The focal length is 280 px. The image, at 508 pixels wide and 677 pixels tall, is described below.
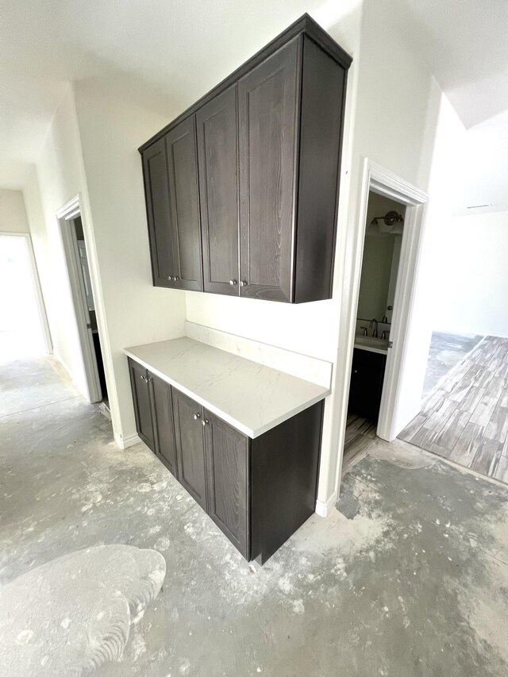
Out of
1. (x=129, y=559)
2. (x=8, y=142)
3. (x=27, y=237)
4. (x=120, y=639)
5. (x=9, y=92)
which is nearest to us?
(x=120, y=639)

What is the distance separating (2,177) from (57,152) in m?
2.12

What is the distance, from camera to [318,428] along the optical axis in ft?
5.40

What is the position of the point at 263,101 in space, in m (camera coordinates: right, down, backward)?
(0.04, -1.02, -1.22)

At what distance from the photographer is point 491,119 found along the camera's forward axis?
219 centimetres

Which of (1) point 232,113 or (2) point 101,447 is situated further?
(2) point 101,447

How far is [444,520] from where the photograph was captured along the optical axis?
1.79m

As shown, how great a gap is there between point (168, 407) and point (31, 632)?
1130mm

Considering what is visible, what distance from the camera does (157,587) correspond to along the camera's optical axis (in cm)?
142

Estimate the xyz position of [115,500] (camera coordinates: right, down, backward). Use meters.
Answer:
(-0.95, 1.11, -1.94)

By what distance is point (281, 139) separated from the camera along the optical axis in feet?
3.84

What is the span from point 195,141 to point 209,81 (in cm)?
57

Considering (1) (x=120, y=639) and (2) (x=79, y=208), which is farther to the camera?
(2) (x=79, y=208)

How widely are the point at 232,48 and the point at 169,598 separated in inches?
113

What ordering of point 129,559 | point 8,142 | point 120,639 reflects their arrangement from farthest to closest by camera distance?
point 8,142 → point 129,559 → point 120,639

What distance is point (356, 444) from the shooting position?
8.23 ft

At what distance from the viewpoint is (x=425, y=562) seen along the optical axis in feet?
5.04

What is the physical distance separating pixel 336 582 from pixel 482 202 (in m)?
6.09

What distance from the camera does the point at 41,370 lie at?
13.8 feet

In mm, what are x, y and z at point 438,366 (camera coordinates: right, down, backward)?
(2834, 427, -4363)

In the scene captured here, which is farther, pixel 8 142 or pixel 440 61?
pixel 8 142

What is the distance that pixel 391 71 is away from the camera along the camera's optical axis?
140 centimetres

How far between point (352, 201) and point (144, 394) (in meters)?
1.91
